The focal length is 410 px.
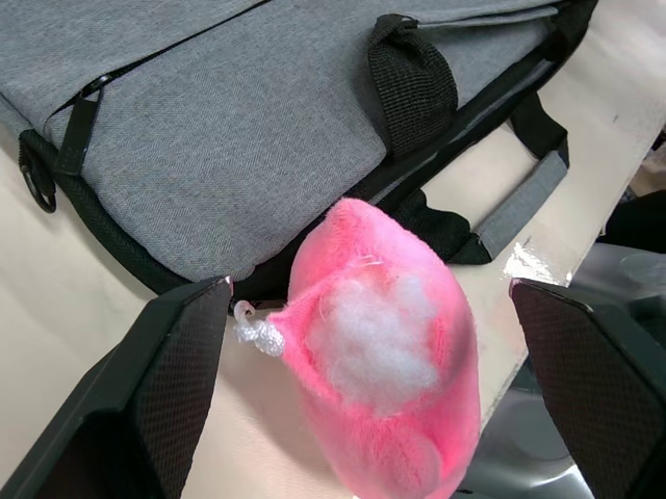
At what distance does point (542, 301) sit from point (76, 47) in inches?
7.38

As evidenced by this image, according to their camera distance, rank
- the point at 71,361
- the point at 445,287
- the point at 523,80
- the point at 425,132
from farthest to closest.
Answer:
1. the point at 523,80
2. the point at 425,132
3. the point at 71,361
4. the point at 445,287

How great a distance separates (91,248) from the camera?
157 mm

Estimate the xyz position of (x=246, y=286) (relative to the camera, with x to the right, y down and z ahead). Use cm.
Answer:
(-3.1, 1.3, 14.6)

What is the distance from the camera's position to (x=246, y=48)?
0.175 m

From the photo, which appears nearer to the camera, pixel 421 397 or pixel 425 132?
pixel 421 397

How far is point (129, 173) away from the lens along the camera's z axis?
14.3 centimetres

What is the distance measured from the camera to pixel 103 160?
144 millimetres

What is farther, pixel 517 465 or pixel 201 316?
pixel 517 465

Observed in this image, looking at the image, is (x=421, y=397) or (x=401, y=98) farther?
(x=401, y=98)

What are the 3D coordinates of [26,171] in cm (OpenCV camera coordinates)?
(-11.5, -2.9, 15.0)

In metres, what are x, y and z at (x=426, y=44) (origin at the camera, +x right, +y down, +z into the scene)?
(0.040, -0.090, 0.178)

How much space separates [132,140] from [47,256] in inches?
2.16

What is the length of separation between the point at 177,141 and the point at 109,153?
0.077 feet

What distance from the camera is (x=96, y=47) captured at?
0.530ft

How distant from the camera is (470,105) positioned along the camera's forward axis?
20.1cm

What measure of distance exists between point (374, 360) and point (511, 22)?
8.24 inches

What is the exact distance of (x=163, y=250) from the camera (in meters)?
0.139

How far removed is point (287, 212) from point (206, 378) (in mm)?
77

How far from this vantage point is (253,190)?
0.150m

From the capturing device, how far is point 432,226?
0.205 meters

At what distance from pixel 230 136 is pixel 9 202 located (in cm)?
8.9

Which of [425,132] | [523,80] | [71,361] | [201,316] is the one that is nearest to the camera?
[201,316]
